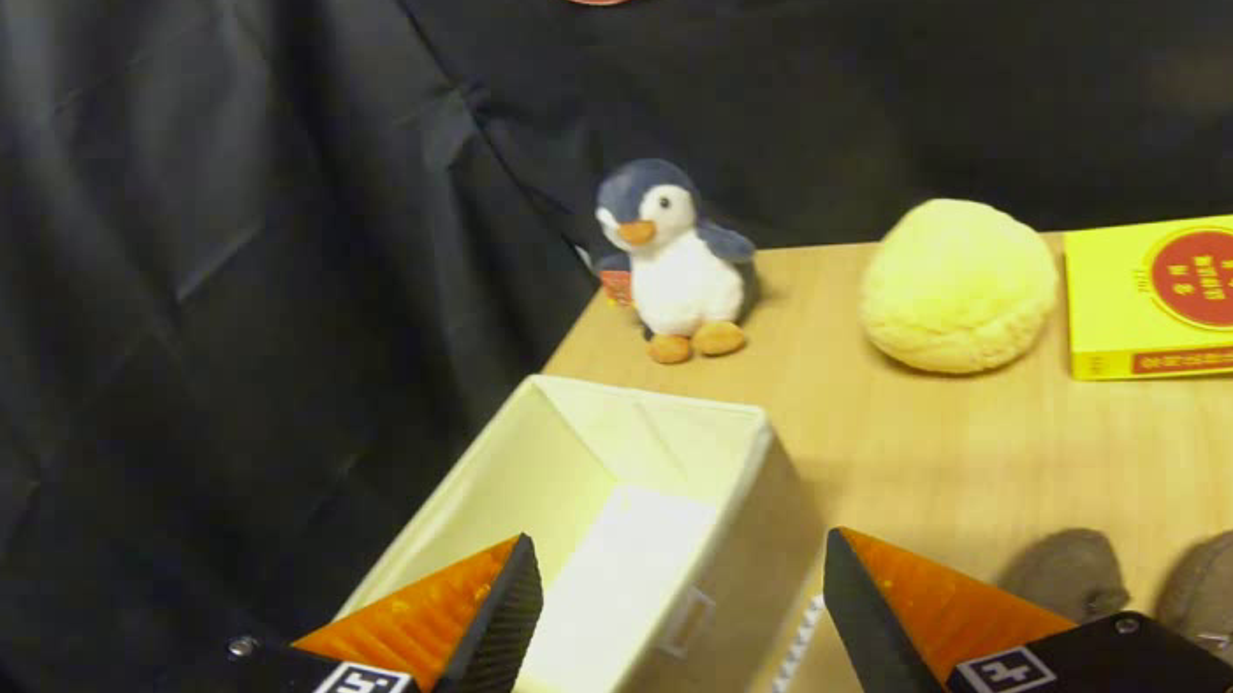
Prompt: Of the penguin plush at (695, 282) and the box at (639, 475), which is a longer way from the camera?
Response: The penguin plush

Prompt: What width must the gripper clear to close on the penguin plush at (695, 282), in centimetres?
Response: 11.7 cm

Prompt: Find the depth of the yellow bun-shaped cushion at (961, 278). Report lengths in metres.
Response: 0.392 m

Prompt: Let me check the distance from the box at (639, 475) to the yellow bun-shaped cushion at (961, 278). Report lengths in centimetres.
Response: 29.7 cm

